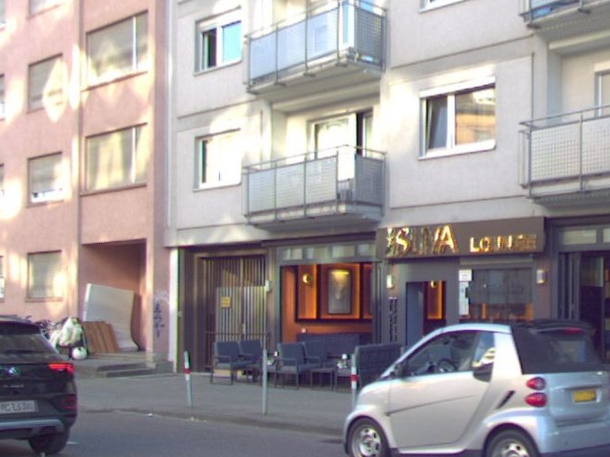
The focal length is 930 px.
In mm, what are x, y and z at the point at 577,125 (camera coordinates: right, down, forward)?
(4356, -1610, 14580)

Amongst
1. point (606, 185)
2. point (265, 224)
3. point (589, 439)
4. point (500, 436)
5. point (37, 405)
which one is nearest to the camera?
point (589, 439)

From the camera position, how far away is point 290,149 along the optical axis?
21828mm

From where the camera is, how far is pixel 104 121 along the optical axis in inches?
1050

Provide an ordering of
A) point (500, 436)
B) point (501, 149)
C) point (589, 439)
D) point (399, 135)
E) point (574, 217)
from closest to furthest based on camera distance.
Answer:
point (589, 439)
point (500, 436)
point (574, 217)
point (501, 149)
point (399, 135)

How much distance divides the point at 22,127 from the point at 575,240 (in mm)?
20528

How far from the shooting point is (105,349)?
26.7 m

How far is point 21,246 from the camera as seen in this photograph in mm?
30549

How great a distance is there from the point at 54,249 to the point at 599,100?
1827 cm

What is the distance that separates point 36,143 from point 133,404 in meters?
14.3

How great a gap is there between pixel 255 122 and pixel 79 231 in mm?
7695

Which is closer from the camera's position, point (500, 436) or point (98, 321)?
point (500, 436)

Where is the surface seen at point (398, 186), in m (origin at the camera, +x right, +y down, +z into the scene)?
(1.88, -0.81, 18.49)

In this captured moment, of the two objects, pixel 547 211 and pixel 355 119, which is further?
pixel 355 119

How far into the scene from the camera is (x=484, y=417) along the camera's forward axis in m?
8.36

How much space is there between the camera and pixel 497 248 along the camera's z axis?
54.1ft

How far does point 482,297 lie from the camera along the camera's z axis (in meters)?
17.0

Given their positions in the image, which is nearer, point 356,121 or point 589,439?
point 589,439

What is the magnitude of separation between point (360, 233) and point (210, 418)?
5.75 meters

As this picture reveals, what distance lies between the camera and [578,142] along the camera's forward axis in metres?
14.5

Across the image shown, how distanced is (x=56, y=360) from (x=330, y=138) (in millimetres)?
12522

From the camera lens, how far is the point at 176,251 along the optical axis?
80.4ft

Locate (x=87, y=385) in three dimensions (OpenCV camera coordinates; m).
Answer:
(-2.16, 1.56, 9.75)
